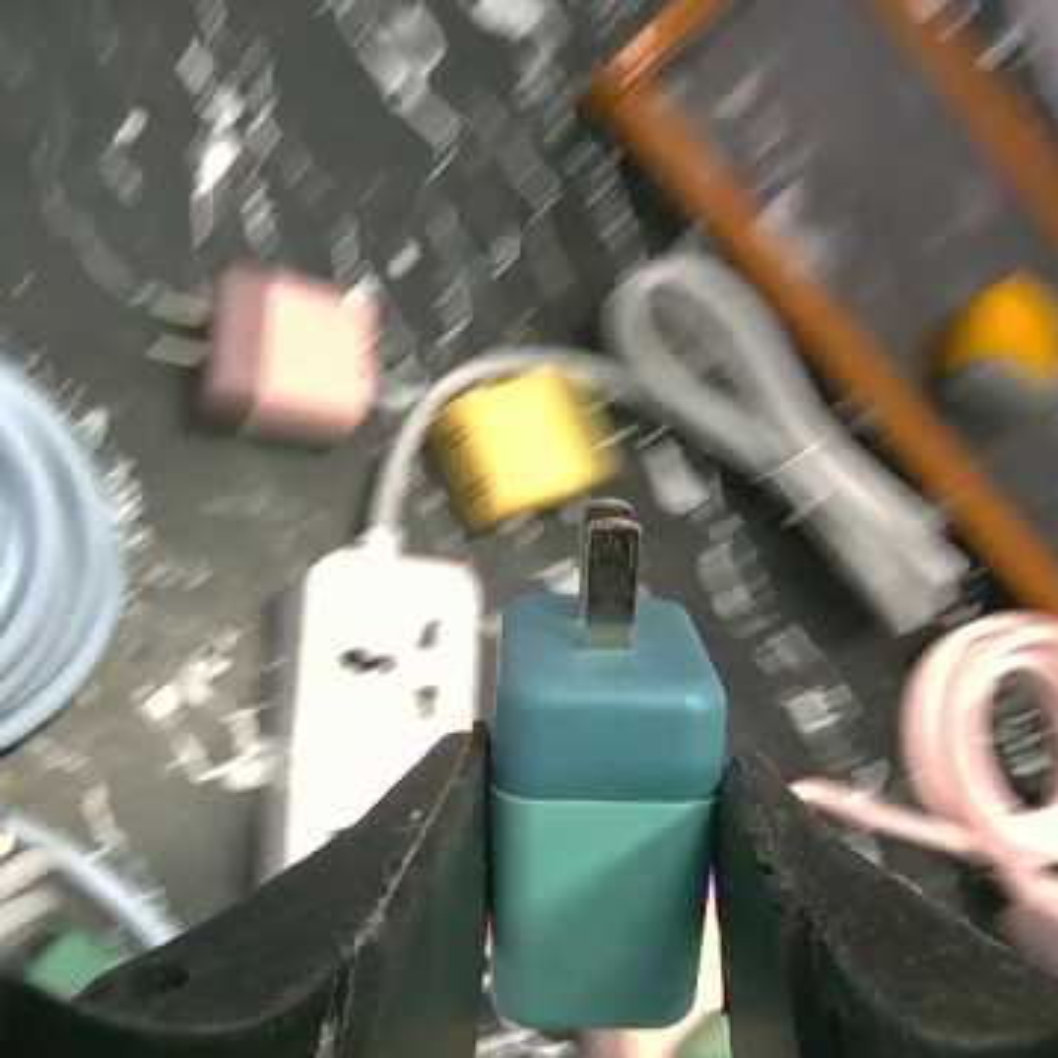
Q1. An arrow in the image starts at the teal plug located at (x=610, y=690) and ends at the white power strip located at (x=379, y=630). Ignoring vertical movement, which way does it point, left or right?
A1. left

Q2. For the white power strip located at (x=379, y=630) and the teal plug located at (x=610, y=690) to be equally far from the camera by moving only the white power strip located at (x=379, y=630), should the white power strip located at (x=379, y=630) go away from the camera or toward the camera?
A2. toward the camera

Q3. If the wrist camera were aimed at the white power strip located at (x=379, y=630), which way should it pan to aim at the teal plug located at (x=610, y=690), left or right?
A3. right

